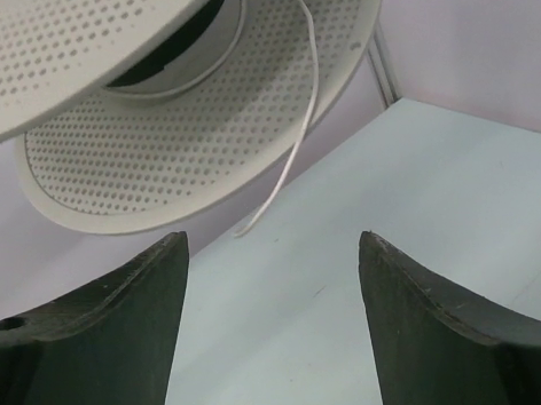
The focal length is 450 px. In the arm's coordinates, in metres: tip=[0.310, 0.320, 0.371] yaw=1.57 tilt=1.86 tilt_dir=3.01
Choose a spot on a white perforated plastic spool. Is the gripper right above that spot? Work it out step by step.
White perforated plastic spool: pixel (7, 46)
Going straight down, the gripper lands at: (272, 242)
Offset right in the image ≈ -0.052 m
Offset up in the image ≈ 0.025 m
Image right, in the arm's axes = (cos(yaw), sin(yaw)) = (cos(1.57), sin(1.57)) = (0.001, 1.000)
Image up, in the arm's axes = (-sin(yaw), cos(yaw)) = (-1.000, 0.001)
Move = offset right * image right + offset up * image up = -0.052 * (0.001, 1.000) + 0.025 * (-1.000, 0.001) = (-0.025, -0.052) m
Target = tip + move = (0.310, 0.320) + (-0.025, -0.052) = (0.285, 0.268) m
Length of the move = sqrt((-0.025)^2 + (-0.052)^2) = 0.058 m
Lined up (within 0.02 m)? 0.058 >= 0.02, so no
